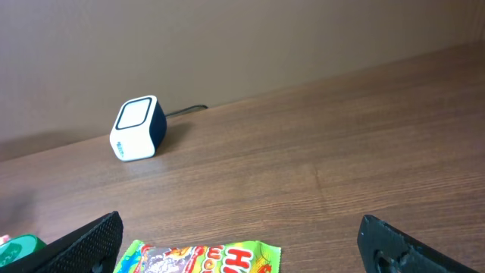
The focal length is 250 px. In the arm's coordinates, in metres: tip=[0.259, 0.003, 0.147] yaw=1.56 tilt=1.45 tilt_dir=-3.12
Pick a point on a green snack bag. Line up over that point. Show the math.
Green snack bag: at (248, 257)
Spot straight below the gripper: below the picture
Offset right in the picture ~ -0.030 m
Offset up in the picture ~ 0.076 m
Picture right, in the arm's axes = (cos(yaw), sin(yaw)) = (cos(1.56), sin(1.56)) = (0.011, 1.000)
Picture up, in the arm's axes = (-sin(yaw), cos(yaw)) = (-1.000, 0.011)
Move = offset right * picture right + offset up * picture up = -0.030 * (0.011, 1.000) + 0.076 * (-1.000, 0.011) = (-0.076, -0.029) m
Goal = tip + move = (0.259, 0.003) + (-0.076, -0.029) = (0.183, -0.026) m
Length of the move = sqrt((-0.076)**2 + (-0.029)**2) = 0.081 m
Lined up before the move (within 0.02 m)? 0.081 >= 0.02, so no
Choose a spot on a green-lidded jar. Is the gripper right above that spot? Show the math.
Green-lidded jar: at (24, 245)
Spot straight below the gripper: below the picture
Offset right in the picture ~ -0.242 m
Offset up in the picture ~ 0.083 m
Picture right, in the arm's axes = (cos(yaw), sin(yaw)) = (cos(1.56), sin(1.56)) = (0.011, 1.000)
Picture up, in the arm's axes = (-sin(yaw), cos(yaw)) = (-1.000, 0.011)
Move = offset right * picture right + offset up * picture up = -0.242 * (0.011, 1.000) + 0.083 * (-1.000, 0.011) = (-0.086, -0.241) m
Goal = tip + move = (0.259, 0.003) + (-0.086, -0.241) = (0.173, -0.238) m
Length of the move = sqrt((-0.086)**2 + (-0.241)**2) = 0.256 m
Lined up (within 0.02 m)? 0.256 >= 0.02, so no
